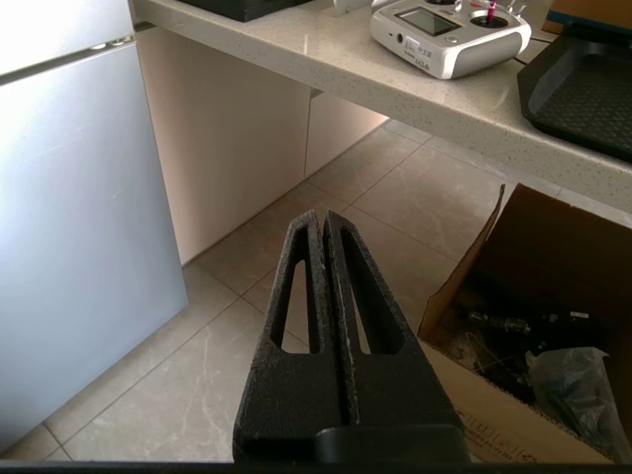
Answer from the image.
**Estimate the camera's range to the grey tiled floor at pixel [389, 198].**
1.78 m

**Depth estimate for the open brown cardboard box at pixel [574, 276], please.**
1.32 m

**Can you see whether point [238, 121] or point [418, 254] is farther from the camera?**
Point [418, 254]

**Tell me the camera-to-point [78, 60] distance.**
0.66 m

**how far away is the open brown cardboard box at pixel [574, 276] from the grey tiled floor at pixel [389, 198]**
0.71 m

